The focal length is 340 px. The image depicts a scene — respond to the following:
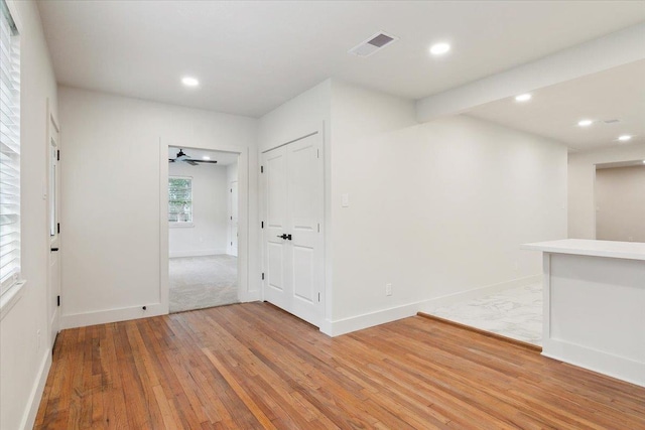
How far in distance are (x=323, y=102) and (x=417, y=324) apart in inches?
102

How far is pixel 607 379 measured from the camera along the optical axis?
2518 millimetres

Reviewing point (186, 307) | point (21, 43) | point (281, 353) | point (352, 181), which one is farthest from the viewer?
point (186, 307)

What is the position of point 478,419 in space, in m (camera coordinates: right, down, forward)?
(0.92, 1.21, 2.03)

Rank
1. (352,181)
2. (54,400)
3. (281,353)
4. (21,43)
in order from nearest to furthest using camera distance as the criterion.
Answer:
(21,43) < (54,400) < (281,353) < (352,181)

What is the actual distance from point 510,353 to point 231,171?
27.3 feet

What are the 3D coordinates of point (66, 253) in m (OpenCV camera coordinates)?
(-2.71, 0.40, 3.63)

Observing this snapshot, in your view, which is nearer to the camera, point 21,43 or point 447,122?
point 21,43

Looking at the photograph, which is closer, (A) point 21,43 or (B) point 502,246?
(A) point 21,43

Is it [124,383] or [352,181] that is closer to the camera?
[124,383]

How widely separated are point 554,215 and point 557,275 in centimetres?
403

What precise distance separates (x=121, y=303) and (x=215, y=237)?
6.06 m

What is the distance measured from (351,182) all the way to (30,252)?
261 centimetres

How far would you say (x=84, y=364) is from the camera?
9.10ft

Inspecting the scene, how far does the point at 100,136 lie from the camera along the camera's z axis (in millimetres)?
3807

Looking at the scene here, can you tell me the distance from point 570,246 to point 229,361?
9.73 feet

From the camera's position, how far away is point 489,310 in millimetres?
4219

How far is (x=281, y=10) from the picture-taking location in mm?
2293

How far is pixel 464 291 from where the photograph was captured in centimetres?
468

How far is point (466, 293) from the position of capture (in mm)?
4684

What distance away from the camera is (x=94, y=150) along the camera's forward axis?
12.4 feet

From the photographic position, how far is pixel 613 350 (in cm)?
257

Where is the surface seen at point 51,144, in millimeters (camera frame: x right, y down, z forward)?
(-2585, -674, 3277)
